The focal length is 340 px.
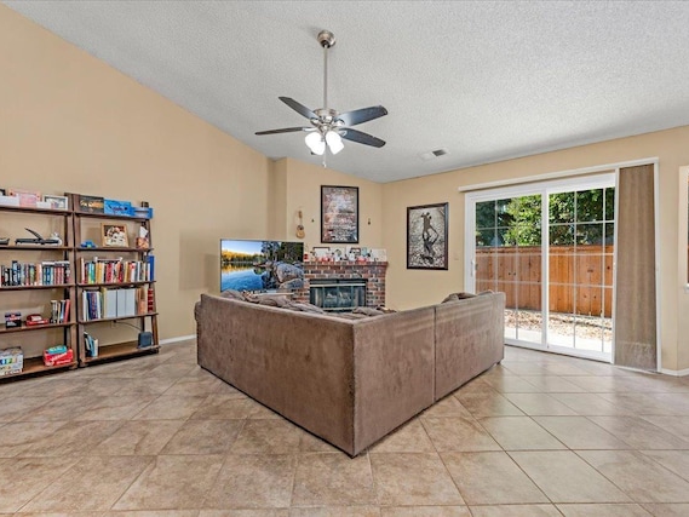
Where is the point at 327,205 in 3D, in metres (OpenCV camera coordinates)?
(-0.30, -0.91, 5.83)

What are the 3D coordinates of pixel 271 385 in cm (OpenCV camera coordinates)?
(-56, 97, 256)

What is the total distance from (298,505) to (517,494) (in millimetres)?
1091

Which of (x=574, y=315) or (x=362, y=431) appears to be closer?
(x=362, y=431)

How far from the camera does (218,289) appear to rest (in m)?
5.06

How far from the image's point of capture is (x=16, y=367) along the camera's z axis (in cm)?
309

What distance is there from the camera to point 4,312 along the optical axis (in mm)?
3258

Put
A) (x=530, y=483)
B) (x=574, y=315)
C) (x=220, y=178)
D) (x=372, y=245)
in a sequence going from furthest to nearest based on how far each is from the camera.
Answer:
(x=372, y=245) → (x=220, y=178) → (x=574, y=315) → (x=530, y=483)

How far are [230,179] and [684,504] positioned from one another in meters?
5.45

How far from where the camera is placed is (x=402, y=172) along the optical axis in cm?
566

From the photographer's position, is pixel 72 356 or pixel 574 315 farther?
pixel 574 315

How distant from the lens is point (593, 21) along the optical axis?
2.33 metres

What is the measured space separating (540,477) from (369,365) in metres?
1.07

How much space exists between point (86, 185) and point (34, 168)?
466mm

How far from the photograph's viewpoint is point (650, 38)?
2.44m

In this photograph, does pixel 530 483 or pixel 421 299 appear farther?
pixel 421 299

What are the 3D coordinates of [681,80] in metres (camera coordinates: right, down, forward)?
(2.72, -1.44, 2.84)

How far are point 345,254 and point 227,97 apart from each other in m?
2.97

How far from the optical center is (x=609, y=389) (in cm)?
317

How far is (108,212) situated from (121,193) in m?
0.45

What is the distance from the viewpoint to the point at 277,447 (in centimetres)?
211

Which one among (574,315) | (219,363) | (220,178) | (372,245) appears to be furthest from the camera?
(372,245)

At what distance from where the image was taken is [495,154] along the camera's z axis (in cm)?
458
